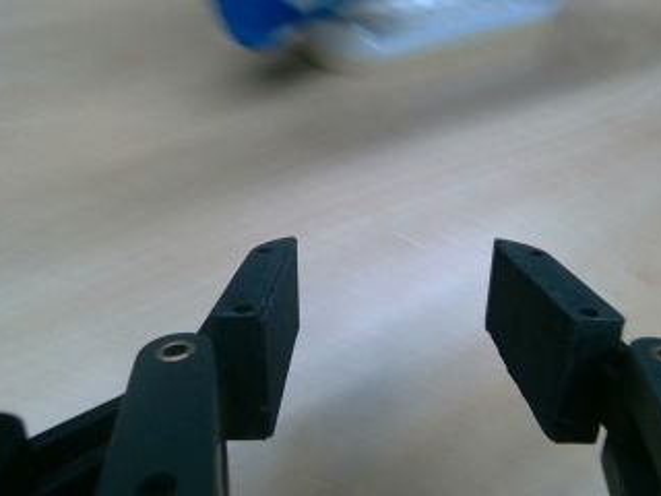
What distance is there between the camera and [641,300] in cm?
15.2

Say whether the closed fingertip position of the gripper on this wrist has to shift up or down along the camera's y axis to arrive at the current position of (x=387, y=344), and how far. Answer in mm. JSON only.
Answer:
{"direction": "down", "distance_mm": 23}

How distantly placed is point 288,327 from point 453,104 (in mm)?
172

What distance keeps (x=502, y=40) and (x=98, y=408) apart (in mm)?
273

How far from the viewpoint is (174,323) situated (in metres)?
0.14

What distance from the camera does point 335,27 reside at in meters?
0.22

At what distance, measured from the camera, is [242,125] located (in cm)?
20.5

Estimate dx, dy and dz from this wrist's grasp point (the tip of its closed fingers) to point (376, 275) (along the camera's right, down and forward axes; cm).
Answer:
(0.1, 0.2, 4.3)

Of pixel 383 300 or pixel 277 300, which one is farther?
pixel 383 300

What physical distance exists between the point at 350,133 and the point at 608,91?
14.8cm

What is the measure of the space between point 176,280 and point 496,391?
4.25 inches

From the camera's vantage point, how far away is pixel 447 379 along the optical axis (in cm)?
13.3

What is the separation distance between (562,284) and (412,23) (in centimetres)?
21.1

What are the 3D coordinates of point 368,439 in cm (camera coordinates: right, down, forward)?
(1.1, 5.2, 12.2)

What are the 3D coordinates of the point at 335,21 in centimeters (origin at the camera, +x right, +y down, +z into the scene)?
(0.3, -11.1, 21.9)

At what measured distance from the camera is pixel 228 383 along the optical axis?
7.4 centimetres

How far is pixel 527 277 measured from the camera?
82 millimetres

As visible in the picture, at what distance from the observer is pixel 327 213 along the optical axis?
17.3 centimetres

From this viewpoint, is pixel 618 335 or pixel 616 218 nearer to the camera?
pixel 618 335

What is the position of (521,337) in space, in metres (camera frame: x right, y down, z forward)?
(0.037, 0.017, 0.085)

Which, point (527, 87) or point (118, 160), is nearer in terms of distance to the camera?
point (118, 160)

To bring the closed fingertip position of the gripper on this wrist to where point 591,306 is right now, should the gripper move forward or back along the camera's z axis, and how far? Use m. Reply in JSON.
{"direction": "back", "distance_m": 0.042}

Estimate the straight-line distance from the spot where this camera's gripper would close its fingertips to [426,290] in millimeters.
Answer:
44

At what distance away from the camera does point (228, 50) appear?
0.805 feet

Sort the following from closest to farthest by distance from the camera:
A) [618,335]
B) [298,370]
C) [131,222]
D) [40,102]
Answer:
[618,335] → [298,370] → [131,222] → [40,102]

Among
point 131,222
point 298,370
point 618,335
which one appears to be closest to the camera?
point 618,335

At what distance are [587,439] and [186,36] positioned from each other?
0.869 ft
